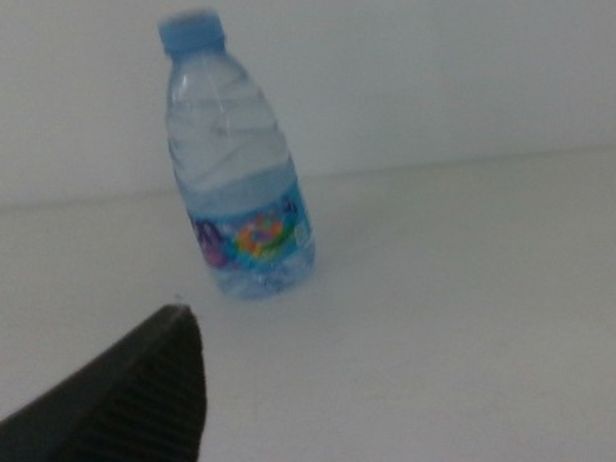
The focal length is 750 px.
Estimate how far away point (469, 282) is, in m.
0.434
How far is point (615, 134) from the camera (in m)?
0.547
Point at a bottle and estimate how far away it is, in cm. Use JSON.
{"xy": [235, 171], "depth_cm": 41.5}
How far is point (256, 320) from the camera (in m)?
0.433
